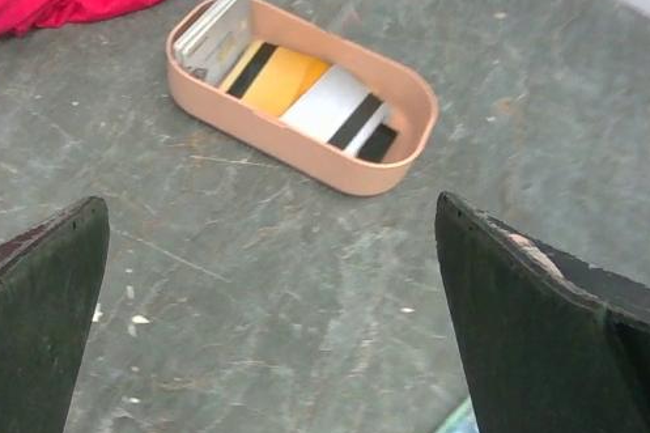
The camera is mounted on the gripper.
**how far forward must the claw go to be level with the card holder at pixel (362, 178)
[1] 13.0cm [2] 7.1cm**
[1]

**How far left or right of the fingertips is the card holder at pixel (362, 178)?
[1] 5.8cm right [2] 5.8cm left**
[1]

